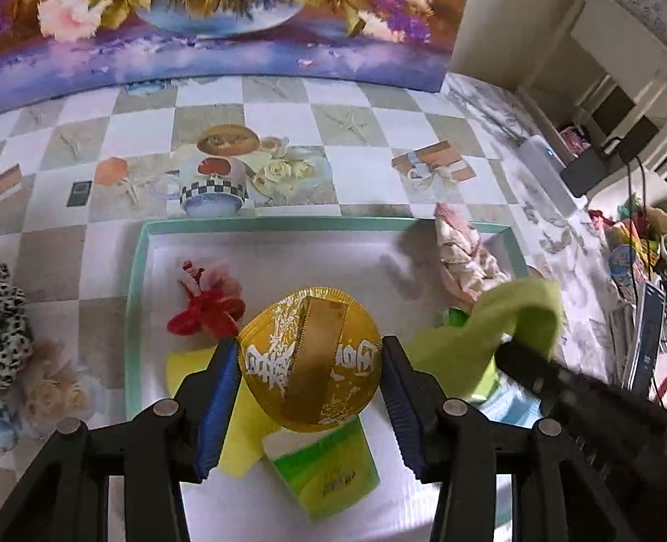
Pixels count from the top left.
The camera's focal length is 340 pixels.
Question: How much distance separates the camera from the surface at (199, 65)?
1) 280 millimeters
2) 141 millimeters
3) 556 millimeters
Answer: 1

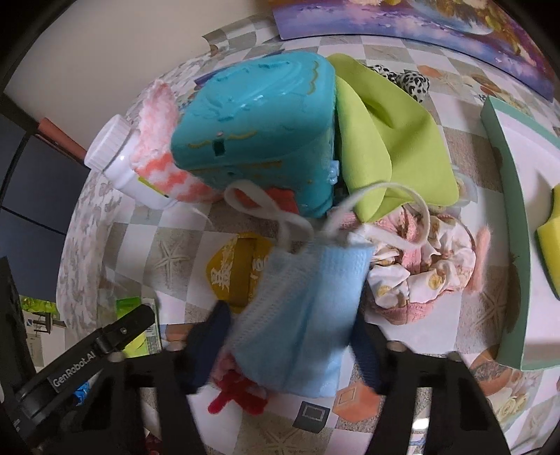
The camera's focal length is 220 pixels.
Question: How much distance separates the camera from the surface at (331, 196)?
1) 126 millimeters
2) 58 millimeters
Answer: 1

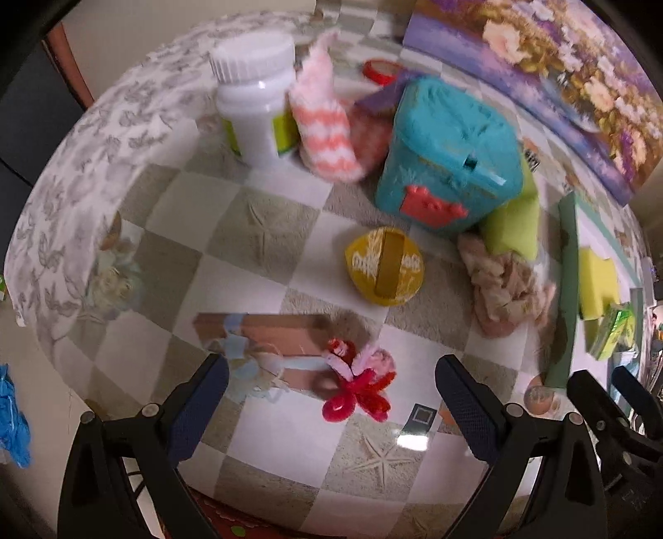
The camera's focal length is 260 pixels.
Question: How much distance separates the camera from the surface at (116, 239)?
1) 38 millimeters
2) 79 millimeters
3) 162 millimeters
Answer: 3

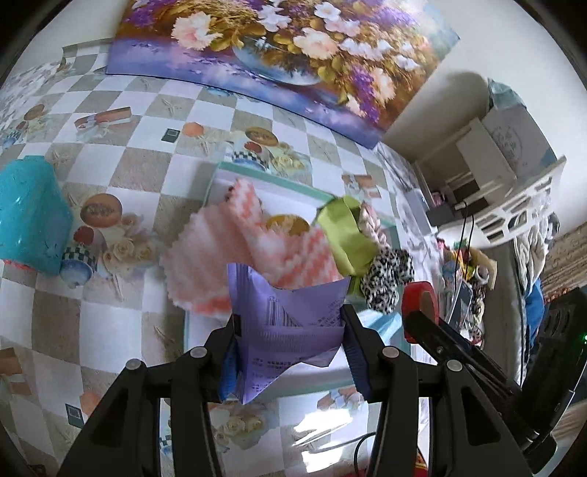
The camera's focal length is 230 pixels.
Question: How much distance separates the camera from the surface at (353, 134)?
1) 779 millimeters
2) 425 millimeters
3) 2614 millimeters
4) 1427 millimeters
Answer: 2

